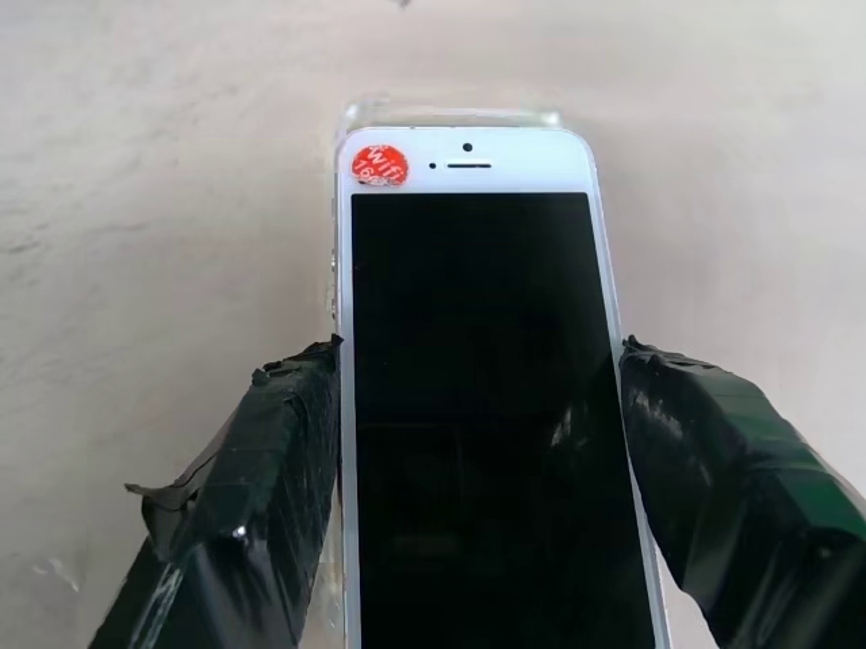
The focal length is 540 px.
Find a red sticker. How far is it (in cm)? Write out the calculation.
Location: (379, 164)
Edge pixels: (351, 165), (407, 165)
Size in pixels = 407 - 351 = 56 px
True size ≈ 1.2 cm
Depth = focal length * true size / size in pixels = 540 * 1.2 / 56 = 11.6 cm
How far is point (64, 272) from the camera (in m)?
0.110
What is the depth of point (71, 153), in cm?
11.8
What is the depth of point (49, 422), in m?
0.100
